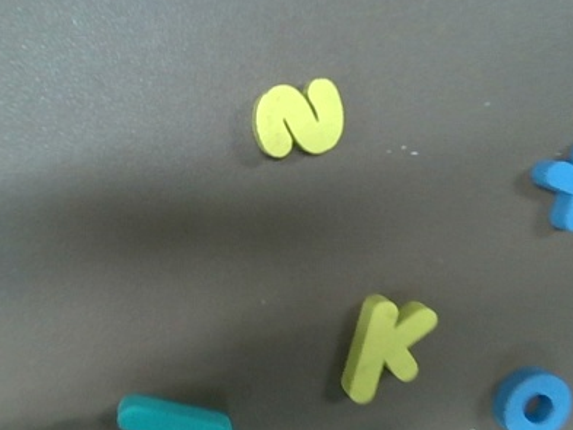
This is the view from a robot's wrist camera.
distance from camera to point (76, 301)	15 cm.
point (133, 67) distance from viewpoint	15 cm.
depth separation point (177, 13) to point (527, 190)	3 cm.
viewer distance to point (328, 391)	18 cm.
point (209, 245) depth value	16 cm.
